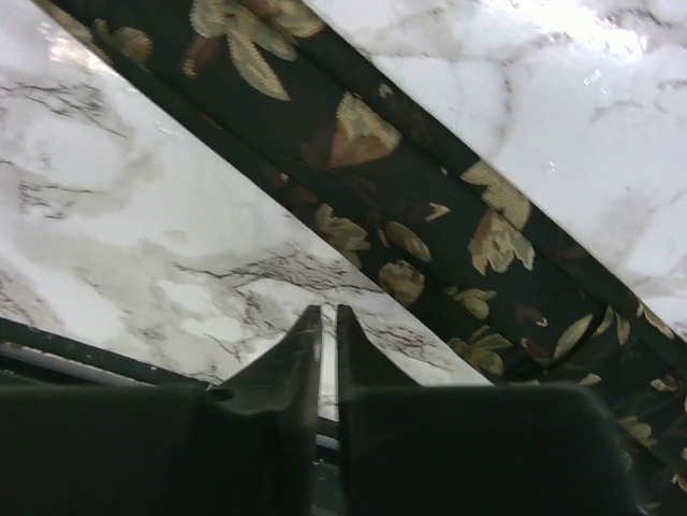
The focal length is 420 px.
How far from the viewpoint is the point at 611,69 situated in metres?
0.125

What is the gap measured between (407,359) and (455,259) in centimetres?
6.1

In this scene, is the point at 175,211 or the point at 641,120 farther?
the point at 175,211

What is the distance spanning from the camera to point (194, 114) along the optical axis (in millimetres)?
134

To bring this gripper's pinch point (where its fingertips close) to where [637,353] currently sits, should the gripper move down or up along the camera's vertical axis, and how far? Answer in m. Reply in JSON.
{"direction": "down", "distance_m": 0.019}

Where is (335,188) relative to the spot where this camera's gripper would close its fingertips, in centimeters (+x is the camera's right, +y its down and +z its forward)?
(0.2, -4.3, -1.0)

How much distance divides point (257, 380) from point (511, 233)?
0.104 m

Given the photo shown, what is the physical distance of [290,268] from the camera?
16.8 cm

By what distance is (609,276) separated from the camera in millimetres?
159

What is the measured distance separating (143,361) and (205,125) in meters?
0.122

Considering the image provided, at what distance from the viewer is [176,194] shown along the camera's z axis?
0.505ft

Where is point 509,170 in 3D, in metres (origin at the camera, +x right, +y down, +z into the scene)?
(0.055, -0.030, 0.143)

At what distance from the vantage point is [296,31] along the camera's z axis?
0.403ft

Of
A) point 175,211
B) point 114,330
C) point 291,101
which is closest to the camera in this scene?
point 291,101

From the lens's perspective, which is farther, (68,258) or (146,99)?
(68,258)

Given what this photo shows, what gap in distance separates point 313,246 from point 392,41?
0.247ft

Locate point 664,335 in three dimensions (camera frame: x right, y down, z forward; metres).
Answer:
(0.131, 0.031, 0.172)

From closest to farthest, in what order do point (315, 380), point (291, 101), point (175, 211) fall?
1. point (315, 380)
2. point (291, 101)
3. point (175, 211)

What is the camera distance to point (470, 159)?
0.139 meters

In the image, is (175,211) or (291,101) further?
(175,211)

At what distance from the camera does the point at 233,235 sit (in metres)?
0.162

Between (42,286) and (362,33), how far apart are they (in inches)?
6.52

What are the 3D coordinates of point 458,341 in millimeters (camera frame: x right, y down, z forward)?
(46, 33, 172)

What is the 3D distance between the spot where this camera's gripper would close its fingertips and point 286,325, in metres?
0.040

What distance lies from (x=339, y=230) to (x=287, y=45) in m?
0.061

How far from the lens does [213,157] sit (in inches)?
5.75

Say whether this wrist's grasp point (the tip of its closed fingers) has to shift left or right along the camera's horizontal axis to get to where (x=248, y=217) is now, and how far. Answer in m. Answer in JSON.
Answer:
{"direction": "left", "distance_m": 0.030}
